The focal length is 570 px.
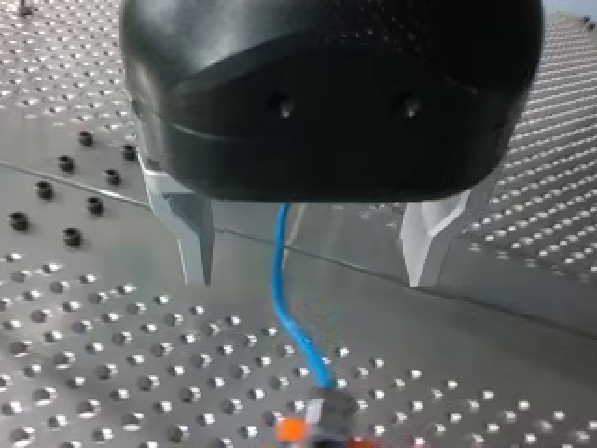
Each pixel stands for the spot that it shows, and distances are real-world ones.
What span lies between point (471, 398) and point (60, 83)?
1.176 feet

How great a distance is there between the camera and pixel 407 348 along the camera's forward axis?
1.046 ft

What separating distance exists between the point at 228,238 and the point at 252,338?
0.247ft

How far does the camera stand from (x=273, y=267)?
33.6cm

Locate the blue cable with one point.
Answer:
[282, 308]

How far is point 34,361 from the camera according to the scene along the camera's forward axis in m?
0.253

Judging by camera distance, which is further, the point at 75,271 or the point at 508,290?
the point at 508,290

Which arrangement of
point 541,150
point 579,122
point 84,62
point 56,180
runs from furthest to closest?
point 579,122
point 541,150
point 84,62
point 56,180

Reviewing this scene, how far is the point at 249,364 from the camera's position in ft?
0.926

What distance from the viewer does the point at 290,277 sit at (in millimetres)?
336

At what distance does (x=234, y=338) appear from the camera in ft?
0.957

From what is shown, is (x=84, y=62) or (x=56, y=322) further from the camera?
(x=84, y=62)

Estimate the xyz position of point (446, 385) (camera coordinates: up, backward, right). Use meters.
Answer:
(-0.086, -0.306, 0.079)

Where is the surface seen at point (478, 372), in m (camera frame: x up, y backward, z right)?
(-0.082, -0.319, 0.099)

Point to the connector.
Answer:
(323, 415)

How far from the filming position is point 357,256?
366 millimetres

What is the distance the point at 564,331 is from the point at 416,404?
131mm

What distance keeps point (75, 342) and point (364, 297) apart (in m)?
0.164

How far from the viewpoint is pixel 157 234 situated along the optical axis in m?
0.334
